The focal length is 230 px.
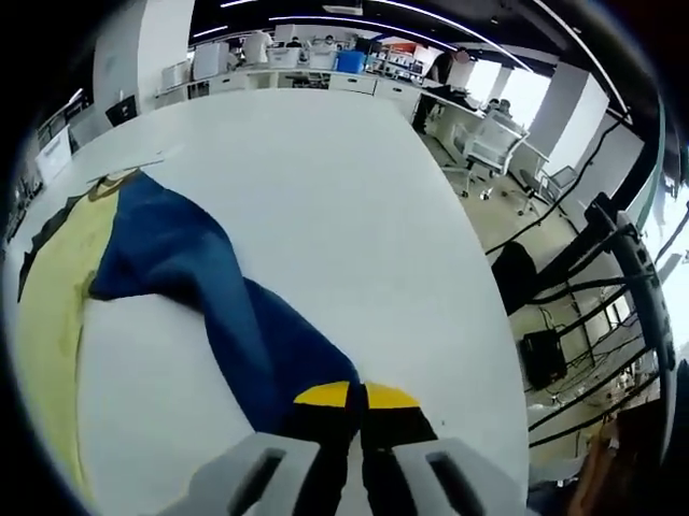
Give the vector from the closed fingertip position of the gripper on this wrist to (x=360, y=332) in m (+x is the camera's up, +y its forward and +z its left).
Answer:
(0.019, 0.018, 0.007)

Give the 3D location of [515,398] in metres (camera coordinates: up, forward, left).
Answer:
(-0.099, 0.131, -0.132)

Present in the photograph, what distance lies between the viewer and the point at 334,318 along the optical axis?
0.15m

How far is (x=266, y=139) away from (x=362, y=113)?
0.952ft

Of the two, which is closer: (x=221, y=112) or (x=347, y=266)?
(x=347, y=266)

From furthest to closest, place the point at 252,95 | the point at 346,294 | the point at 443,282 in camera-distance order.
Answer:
the point at 252,95
the point at 443,282
the point at 346,294

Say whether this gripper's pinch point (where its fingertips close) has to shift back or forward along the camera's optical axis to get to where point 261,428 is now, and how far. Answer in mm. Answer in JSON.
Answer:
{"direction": "back", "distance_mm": 31}

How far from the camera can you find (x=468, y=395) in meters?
0.13

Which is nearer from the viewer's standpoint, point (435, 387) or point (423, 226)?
point (435, 387)

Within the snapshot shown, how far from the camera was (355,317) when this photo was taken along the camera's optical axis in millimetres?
151

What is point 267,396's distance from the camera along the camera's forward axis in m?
0.11

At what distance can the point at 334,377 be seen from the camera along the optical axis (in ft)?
0.37

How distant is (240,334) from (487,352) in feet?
0.58

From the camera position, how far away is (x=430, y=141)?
101.14 inches

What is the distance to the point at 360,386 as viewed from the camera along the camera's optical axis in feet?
0.36

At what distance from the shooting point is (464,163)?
2.02 m

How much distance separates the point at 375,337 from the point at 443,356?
52 millimetres

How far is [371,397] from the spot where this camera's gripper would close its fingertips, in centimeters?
3.5

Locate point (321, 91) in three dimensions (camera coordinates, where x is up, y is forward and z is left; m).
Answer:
(0.630, 0.573, 0.109)

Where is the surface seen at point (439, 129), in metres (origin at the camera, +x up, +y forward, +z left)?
(2.041, 2.474, -1.185)

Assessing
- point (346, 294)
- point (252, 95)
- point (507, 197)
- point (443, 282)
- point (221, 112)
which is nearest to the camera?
point (346, 294)

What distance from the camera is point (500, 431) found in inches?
4.49

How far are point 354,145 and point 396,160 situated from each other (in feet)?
0.23

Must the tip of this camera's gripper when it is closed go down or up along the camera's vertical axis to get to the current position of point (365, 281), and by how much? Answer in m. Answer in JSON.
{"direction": "up", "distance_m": 0.053}

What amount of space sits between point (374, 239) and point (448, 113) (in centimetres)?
270.4

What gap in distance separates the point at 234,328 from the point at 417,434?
0.11 m

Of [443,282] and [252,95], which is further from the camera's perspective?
[252,95]
